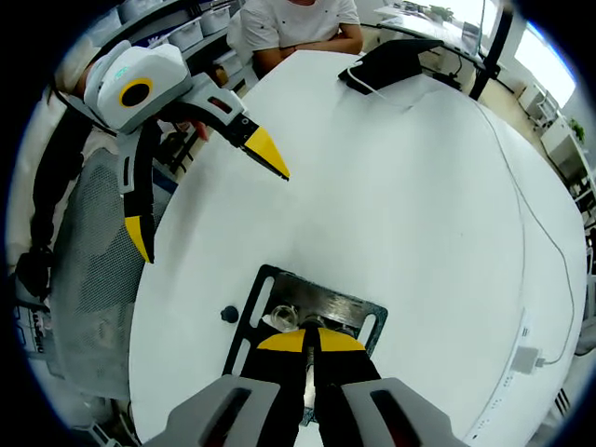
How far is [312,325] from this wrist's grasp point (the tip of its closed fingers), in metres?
0.001

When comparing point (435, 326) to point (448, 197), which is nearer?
point (435, 326)

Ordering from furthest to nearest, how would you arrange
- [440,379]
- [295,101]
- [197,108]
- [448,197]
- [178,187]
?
1. [295,101]
2. [178,187]
3. [448,197]
4. [440,379]
5. [197,108]

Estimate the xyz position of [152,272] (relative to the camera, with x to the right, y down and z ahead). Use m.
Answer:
(-0.221, 0.052, 0.215)

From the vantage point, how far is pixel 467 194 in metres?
0.20

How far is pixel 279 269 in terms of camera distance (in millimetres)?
196

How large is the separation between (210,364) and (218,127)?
250 mm

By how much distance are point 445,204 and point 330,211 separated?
0.15 m

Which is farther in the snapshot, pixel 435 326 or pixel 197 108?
pixel 435 326

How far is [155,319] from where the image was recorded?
7.71 inches

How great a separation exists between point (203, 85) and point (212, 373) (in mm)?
301

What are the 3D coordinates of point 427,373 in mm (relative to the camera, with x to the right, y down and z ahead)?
(138, 157, 152)

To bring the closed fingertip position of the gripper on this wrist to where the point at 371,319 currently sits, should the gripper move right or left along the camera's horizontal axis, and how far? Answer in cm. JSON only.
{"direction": "right", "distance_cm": 5.9}

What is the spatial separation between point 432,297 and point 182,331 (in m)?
0.30

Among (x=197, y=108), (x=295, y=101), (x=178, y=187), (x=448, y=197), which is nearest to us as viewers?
(x=197, y=108)

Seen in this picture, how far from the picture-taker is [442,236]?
0.19m

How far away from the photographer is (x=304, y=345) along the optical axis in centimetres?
8.6

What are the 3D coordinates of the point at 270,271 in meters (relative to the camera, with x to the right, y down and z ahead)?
(-0.037, 0.036, 0.195)

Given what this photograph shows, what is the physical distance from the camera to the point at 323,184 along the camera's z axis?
22.1 cm

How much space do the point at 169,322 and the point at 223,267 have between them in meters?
0.12

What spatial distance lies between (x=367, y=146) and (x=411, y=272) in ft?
0.54

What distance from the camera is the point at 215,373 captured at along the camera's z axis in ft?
0.57

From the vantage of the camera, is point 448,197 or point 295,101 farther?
point 295,101

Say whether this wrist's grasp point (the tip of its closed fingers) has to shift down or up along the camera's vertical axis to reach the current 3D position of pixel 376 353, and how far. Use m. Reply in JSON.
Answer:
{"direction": "down", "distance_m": 0.059}

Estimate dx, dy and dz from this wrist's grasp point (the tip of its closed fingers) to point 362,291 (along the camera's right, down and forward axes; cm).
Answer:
(5.2, -0.7, 6.1)

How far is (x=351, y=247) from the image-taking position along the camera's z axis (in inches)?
7.84

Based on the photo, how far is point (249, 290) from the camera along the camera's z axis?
19.7 cm
